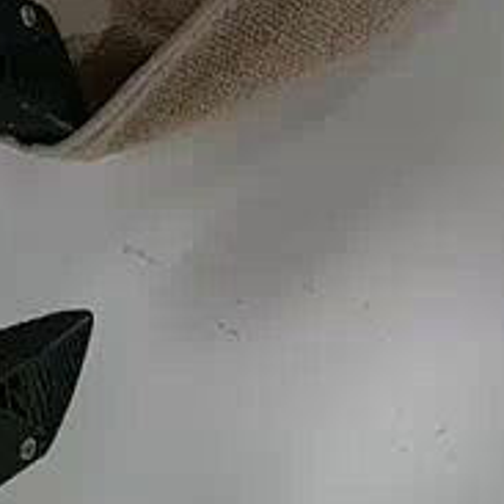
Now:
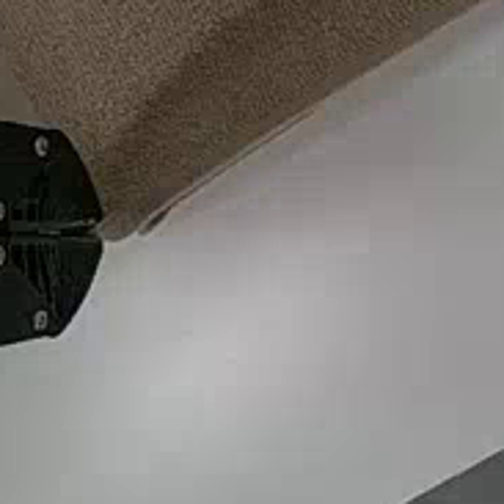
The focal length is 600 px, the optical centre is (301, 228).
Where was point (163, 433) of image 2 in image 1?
[494, 415]
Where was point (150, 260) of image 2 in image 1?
[455, 214]
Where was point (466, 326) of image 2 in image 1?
out of view
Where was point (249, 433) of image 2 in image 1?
out of view
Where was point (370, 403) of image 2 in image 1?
out of view
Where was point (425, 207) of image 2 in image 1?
out of view
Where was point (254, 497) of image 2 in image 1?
out of view
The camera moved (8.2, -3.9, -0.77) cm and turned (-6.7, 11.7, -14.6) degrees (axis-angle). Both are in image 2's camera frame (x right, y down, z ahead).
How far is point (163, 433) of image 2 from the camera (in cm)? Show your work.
In image 1: (494, 415)
Lens distortion: small
Corrected for the turn = (494, 415) rotated by (6.7, -11.7, 14.6) degrees = (322, 360)
Disparity in x = 322 - 163 = 159 px
Pixels from centre = 322 - 301 = 21 px
Depth = (focal length * move right - pixels from centre * move ahead) / disparity = (600 * 8.2 - 21 * (-0.77)) / 159 = (4920 - (-16.17)) / 159 = 4936.17 / 159 = 31.0 cm
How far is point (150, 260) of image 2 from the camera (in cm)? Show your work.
In image 1: (455, 214)
Lens distortion: small
Corrected for the turn = (455, 214) rotated by (6.7, -11.7, 14.6) degrees = (338, 168)
Disparity in x = 338 - 150 = 188 px
Pixels from centre = 338 - 301 = 37 px
Depth = (focal length * move right - pixels from centre * move ahead) / disparity = (600 * 8.2 - 37 * (-0.77)) / 188 = (4920 - (-28.49)) / 188 = 4948.49 / 188 = 26.3 cm
